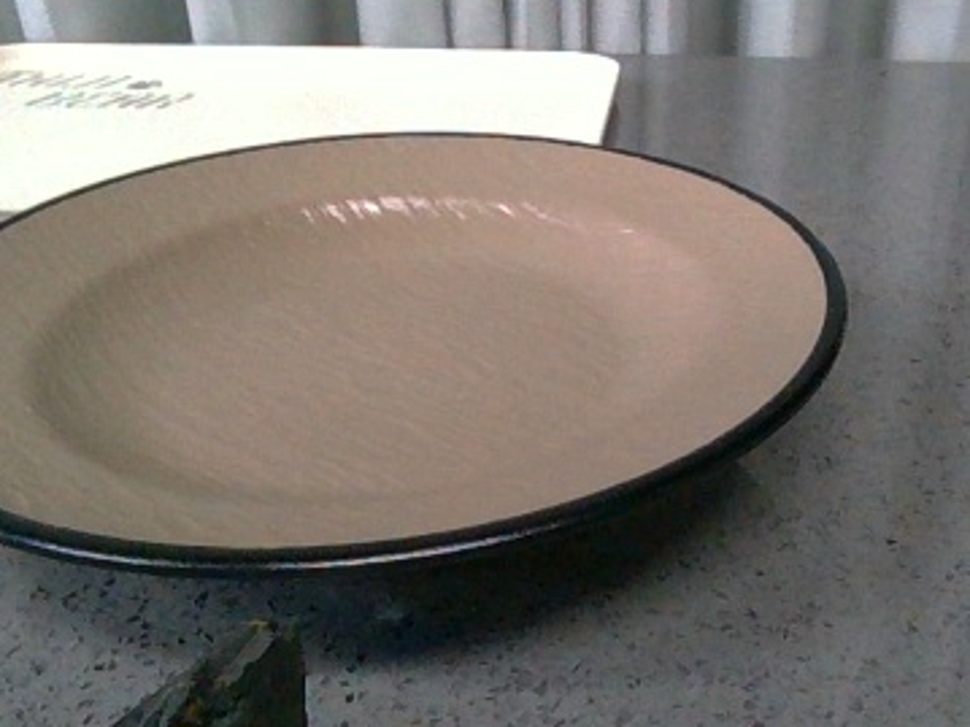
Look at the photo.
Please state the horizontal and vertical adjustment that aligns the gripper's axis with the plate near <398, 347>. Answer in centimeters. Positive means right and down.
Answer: (-7.1, 6.2)
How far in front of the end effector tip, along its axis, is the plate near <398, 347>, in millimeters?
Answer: 185
